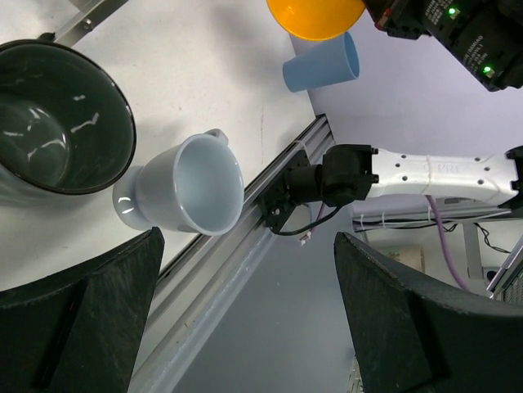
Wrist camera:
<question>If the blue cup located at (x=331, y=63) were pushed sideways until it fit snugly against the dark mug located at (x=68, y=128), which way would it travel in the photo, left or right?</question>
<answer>left</answer>
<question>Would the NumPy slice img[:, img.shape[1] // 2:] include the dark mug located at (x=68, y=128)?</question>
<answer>no</answer>
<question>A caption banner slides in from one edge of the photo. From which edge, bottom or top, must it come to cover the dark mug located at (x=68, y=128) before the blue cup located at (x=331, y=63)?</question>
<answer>bottom</answer>
